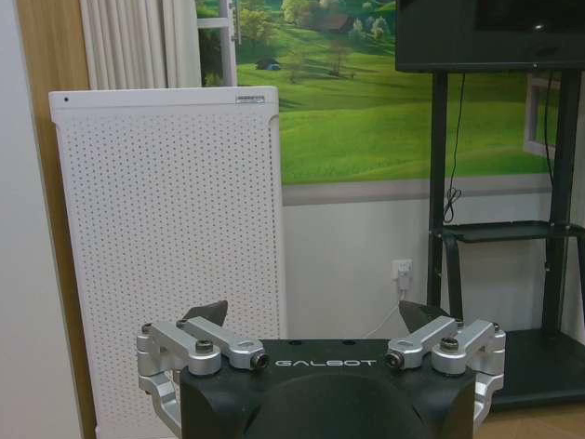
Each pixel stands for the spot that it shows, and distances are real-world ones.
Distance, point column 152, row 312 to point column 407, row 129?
1.15 m

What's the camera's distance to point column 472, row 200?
1.54 m

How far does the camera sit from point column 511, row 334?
1.57 m

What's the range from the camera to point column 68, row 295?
1.01 m

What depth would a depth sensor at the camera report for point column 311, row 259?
1.54 m

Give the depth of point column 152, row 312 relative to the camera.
0.99 m

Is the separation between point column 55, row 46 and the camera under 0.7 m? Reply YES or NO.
NO

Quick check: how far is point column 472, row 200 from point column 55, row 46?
1.58 m

